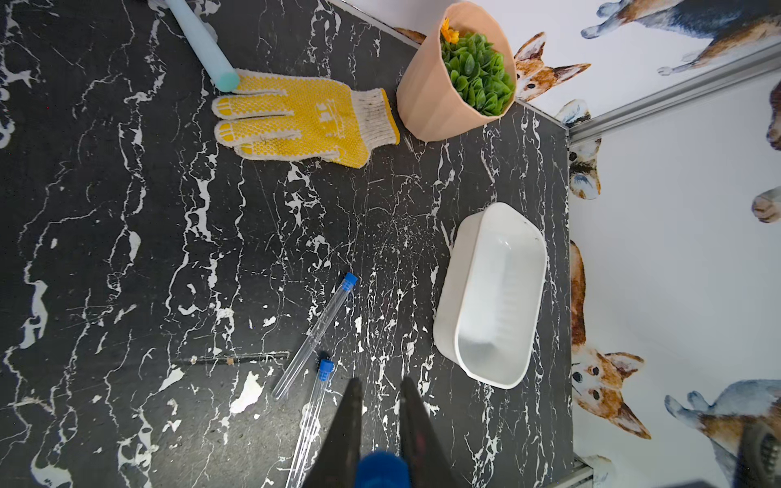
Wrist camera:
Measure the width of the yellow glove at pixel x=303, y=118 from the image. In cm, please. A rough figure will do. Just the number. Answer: 10
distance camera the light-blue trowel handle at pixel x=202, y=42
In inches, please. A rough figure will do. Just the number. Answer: 11
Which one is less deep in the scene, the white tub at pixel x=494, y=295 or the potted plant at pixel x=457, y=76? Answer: potted plant
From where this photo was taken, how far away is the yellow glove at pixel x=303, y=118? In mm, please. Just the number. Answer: 334
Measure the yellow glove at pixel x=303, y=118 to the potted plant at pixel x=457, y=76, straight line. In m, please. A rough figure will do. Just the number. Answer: 0.19
